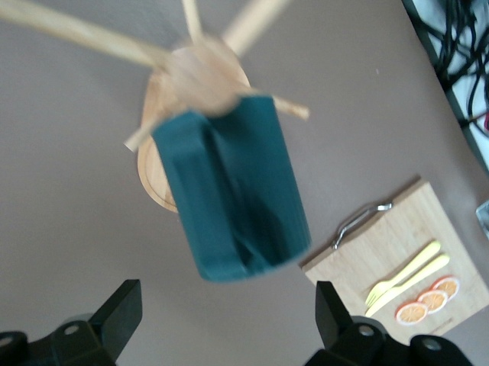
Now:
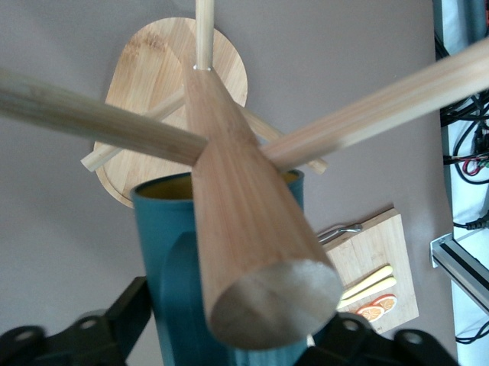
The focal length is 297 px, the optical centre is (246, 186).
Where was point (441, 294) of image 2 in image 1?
out of view
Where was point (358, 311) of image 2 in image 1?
[418, 298]
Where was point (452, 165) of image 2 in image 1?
[472, 127]
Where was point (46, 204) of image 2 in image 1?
[107, 219]
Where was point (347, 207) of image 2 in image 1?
[372, 184]
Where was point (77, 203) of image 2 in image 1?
[131, 215]
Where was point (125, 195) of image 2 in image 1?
[167, 201]
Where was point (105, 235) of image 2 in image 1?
[157, 241]
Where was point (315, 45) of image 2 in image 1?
[301, 43]
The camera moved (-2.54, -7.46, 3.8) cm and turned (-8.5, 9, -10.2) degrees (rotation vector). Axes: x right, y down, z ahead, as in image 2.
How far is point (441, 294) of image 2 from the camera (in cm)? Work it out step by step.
Match in image 1: out of view, so can't triangulate
Depth by eye: about 63.3 cm
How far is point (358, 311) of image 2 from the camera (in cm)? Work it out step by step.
Match in image 1: (418, 298)
Lens distortion: small
Corrected for the turn = (418, 298) rotated by (8.5, -9, 10.2) degrees = (339, 266)
Disparity in y = 266 - 311 = -45 px
Pixels from centre = 266 - 186 = 80 px
Depth = (focal length * move down - pixels from centre * move ahead) / disparity = (297 * (-7.46) - 80 * 3.8) / (-45) = (-2215.62 - 304) / (-45) = -2519.62 / (-45) = 56.0 cm
